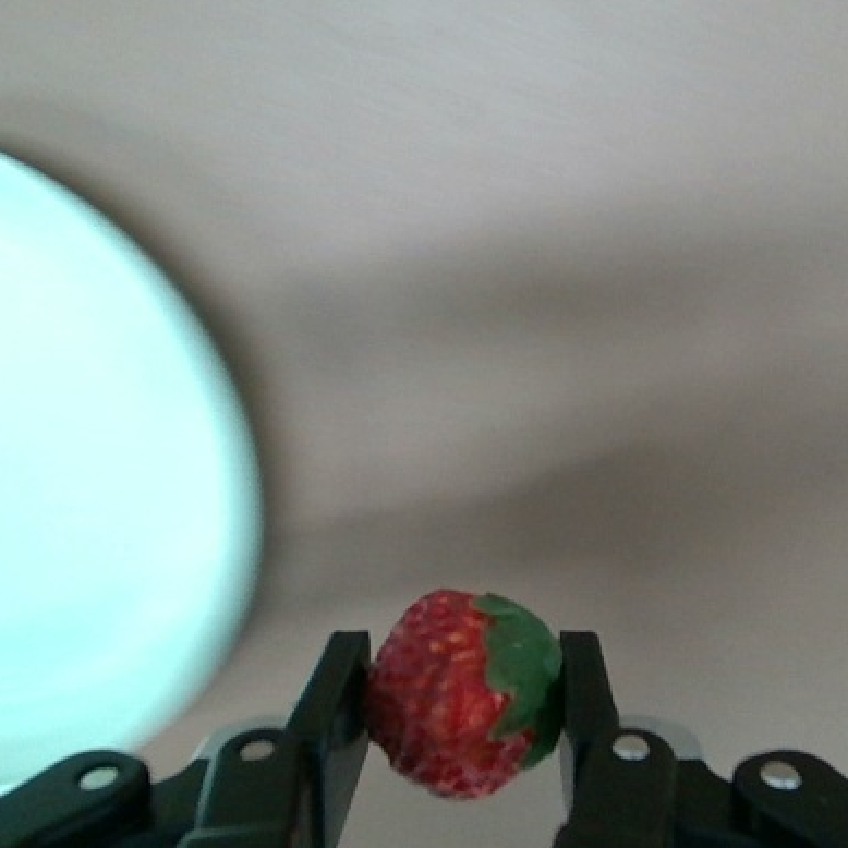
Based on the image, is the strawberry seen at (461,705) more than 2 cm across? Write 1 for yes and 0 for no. 1
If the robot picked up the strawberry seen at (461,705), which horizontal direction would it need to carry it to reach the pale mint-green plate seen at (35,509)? left
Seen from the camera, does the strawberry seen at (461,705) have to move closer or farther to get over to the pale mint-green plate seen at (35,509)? farther
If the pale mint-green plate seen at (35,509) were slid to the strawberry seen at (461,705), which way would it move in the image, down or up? down
